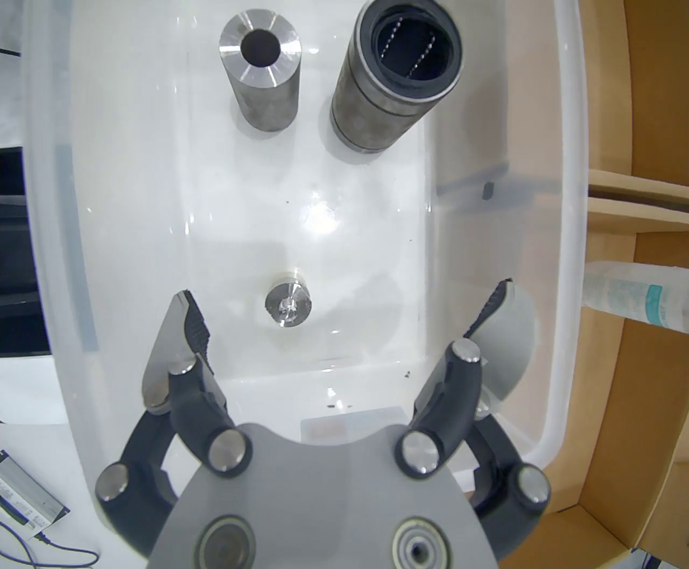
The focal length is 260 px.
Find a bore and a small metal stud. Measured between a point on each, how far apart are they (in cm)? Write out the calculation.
Bore: at (260, 48), depth ≈ 11.9 cm
Small metal stud: at (289, 304), depth ≈ 13.5 cm
Difference across the image ≈ 12.6 cm
Depth difference = 13.5 − 11.9 = 1.6 cm
Distance = √(difference across the image² + depth difference²) = √(12.6² + 1.6²) = 12.7 cm
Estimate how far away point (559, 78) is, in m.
0.092
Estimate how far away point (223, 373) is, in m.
0.186
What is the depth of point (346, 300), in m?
0.191
